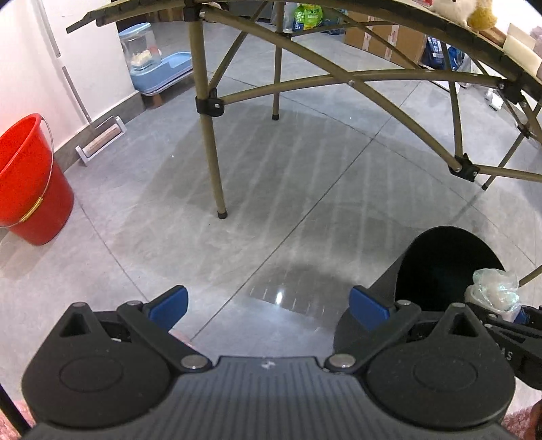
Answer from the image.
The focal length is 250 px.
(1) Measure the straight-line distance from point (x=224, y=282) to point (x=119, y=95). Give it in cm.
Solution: 79.8 cm
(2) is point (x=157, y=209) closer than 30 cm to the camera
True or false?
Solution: false
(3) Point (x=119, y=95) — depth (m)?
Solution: 0.731 m
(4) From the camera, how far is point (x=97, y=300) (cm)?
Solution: 48.0 cm
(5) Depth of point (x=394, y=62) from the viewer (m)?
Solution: 1.247 m
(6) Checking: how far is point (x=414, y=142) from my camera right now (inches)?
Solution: 30.9 in
